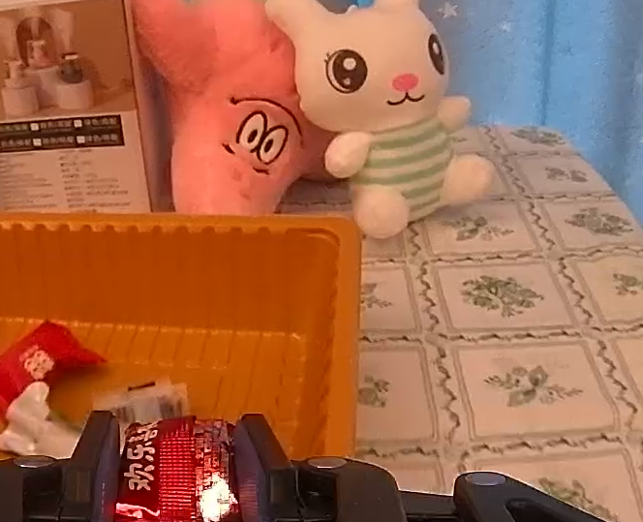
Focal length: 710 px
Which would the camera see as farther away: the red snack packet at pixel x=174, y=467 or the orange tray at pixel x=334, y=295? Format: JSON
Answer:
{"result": "orange tray"}
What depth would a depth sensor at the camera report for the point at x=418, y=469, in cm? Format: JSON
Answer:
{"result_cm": 34.8}
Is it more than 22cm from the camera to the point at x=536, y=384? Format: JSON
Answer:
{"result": true}
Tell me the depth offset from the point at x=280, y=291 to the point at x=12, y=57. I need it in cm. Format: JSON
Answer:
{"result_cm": 6.5}
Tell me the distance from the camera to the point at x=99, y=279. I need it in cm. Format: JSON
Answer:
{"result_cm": 42.2}
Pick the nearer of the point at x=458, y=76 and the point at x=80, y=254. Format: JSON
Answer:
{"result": "point at x=80, y=254"}
